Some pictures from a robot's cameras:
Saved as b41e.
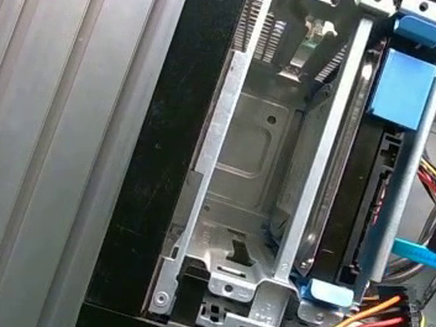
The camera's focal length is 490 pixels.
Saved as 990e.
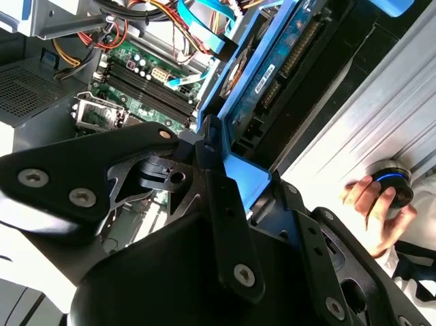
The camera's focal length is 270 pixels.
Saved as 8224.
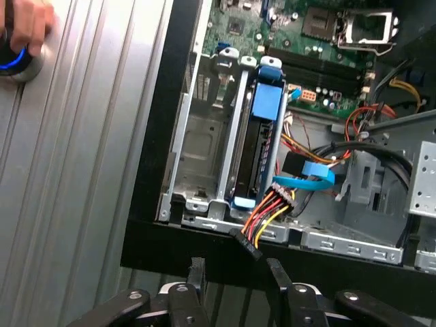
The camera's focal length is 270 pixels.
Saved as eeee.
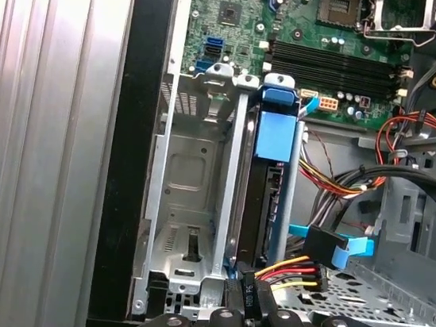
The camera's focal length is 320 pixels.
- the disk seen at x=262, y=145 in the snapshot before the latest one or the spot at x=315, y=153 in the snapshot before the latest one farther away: The spot at x=315, y=153 in the snapshot before the latest one
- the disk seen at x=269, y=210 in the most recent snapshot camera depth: 18.4 centimeters
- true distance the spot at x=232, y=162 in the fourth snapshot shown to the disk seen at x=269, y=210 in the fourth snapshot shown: 3.6 centimeters
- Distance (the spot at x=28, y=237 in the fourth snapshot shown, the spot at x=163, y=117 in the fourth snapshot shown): 25.0 centimeters
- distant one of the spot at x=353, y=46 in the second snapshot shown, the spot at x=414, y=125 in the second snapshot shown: The spot at x=414, y=125 in the second snapshot shown
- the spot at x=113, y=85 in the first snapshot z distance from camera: 34.3 centimeters
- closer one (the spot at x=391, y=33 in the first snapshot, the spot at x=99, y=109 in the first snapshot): The spot at x=391, y=33 in the first snapshot
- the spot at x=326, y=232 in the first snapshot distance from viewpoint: 18.5 centimeters
